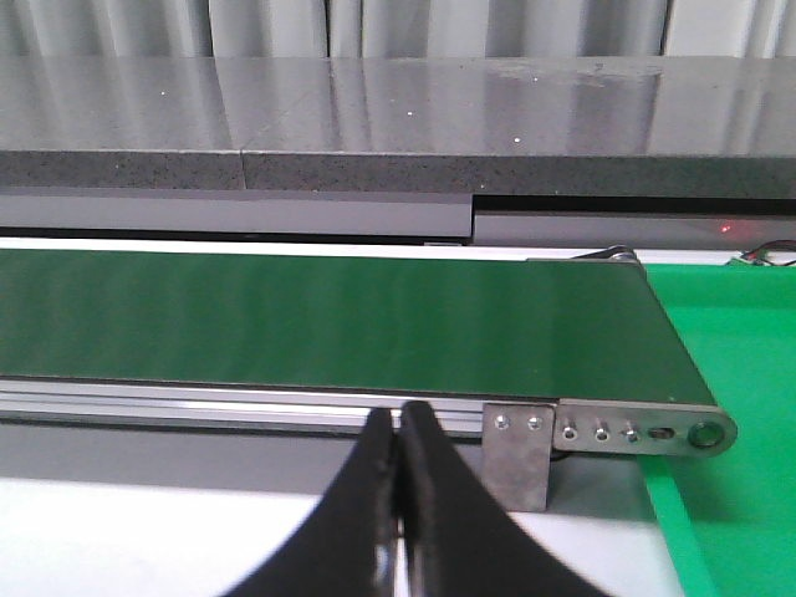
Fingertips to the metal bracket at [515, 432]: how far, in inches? about 7.6 inches
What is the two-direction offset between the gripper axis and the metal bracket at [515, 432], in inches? right by 2.2 inches, then down by 4.0 inches
